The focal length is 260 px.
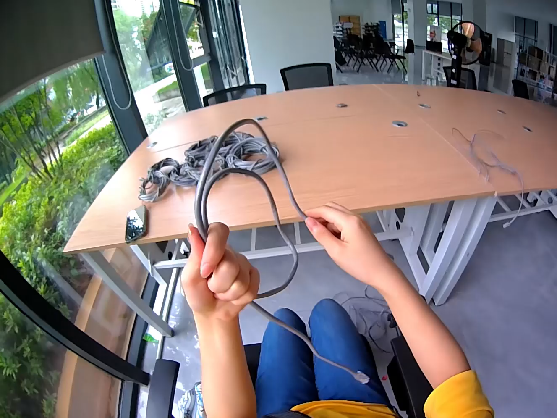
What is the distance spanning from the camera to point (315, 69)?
7.023 feet

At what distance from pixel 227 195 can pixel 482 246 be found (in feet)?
5.009

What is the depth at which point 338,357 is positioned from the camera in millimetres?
523

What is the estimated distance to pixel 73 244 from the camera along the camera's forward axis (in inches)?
26.60

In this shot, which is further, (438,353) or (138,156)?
(138,156)

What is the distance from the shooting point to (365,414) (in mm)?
357

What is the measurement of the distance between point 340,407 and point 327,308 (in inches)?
10.75

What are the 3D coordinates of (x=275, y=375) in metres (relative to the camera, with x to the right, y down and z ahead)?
(-0.016, 0.387, 0.518)

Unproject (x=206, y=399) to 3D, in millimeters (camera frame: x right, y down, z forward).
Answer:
(-101, 241, 258)

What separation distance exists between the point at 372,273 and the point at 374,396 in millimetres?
374

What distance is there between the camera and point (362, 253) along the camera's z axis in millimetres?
267

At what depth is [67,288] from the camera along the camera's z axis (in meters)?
1.072

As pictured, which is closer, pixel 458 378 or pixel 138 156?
pixel 458 378

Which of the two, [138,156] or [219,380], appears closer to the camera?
[219,380]

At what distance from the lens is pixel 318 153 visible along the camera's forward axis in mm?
834

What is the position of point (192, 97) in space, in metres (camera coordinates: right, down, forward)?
(-0.869, -1.109, 2.310)

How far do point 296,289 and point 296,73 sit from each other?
187.2 centimetres

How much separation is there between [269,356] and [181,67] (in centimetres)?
250.5

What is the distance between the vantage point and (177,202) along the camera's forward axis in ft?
2.465

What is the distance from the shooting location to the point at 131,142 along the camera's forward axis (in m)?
1.277

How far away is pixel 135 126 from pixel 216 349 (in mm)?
1427
